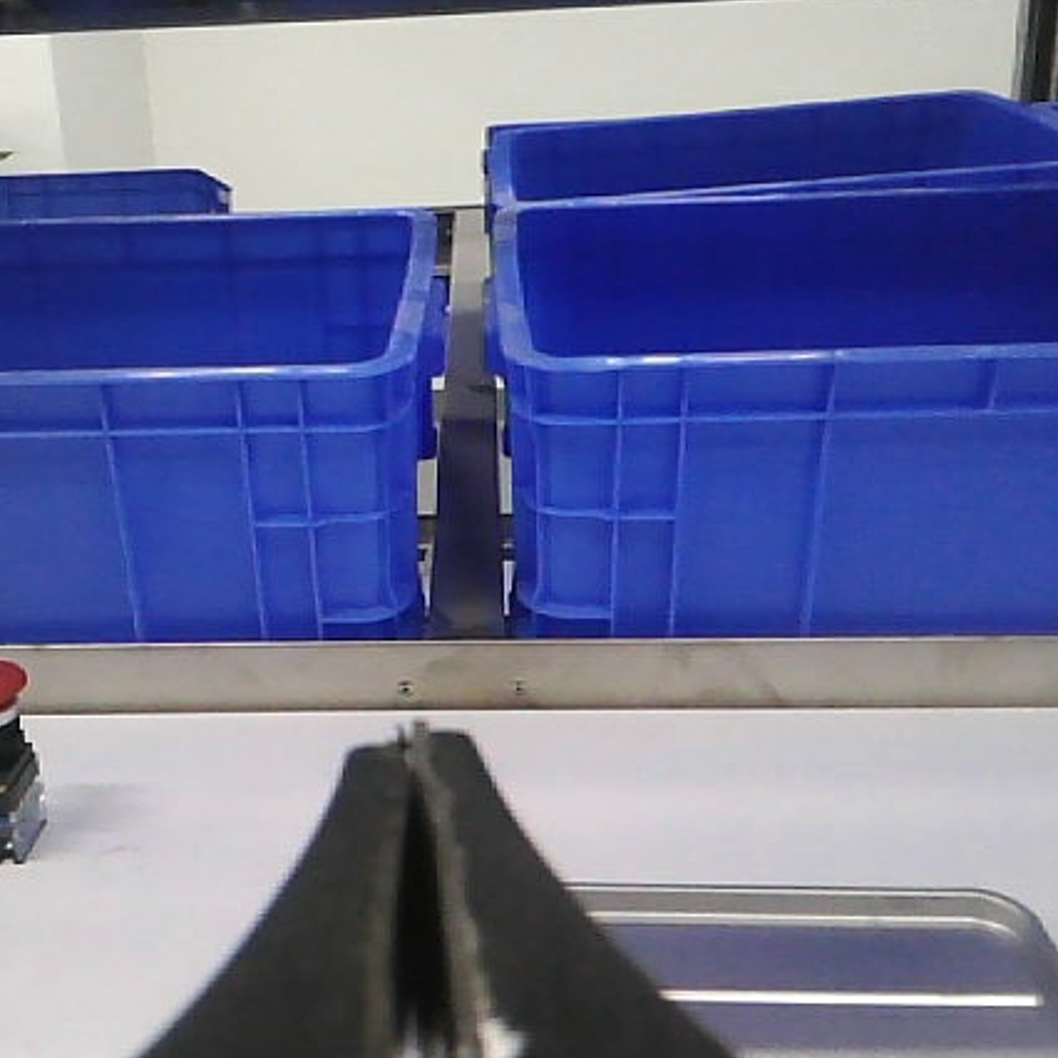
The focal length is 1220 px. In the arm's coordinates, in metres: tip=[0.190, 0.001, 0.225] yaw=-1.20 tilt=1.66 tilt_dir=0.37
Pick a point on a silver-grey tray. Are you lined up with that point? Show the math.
Silver-grey tray: pixel (920, 1007)
Going straight down, the gripper lands: below the picture
Gap right in the picture ~ 0.147 m
Gap up in the picture ~ 0.236 m
Picture right, in the arm's axes = (cos(yaw), sin(yaw)) = (cos(-1.20), sin(-1.20)) = (0.362, -0.932)
Picture up, in the arm's axes = (-sin(yaw), cos(yaw)) = (0.932, 0.362)
Move = gap right * picture right + gap up * picture up = 0.147 * (0.362, -0.932) + 0.236 * (0.932, 0.362) = (0.273, -0.052) m
Target = tip + move = (0.190, 0.001) + (0.273, -0.052) = (0.463, -0.051) m
Distance to move = sqrt(0.273**2 + (-0.052)**2) = 0.278 m
Lined up (within 0.02 m)? 0.278 >= 0.02, so no
